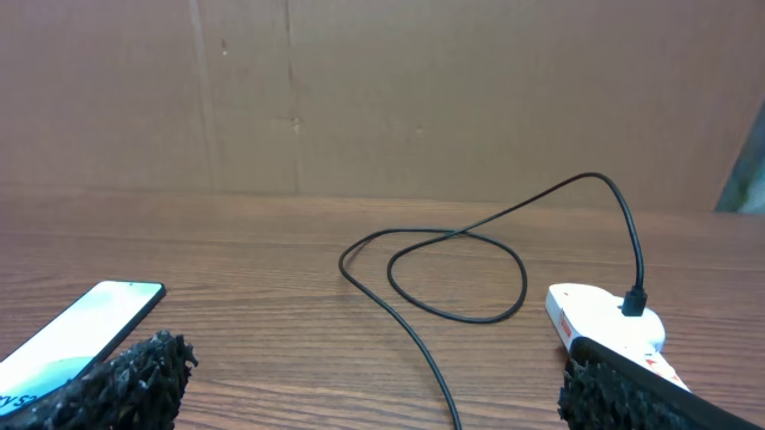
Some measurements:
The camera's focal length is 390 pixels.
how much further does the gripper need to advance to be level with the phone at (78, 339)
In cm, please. 18.5cm
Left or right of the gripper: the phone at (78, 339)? Left
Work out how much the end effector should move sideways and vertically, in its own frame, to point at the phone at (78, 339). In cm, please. Left by 26.3cm and down by 16.8cm
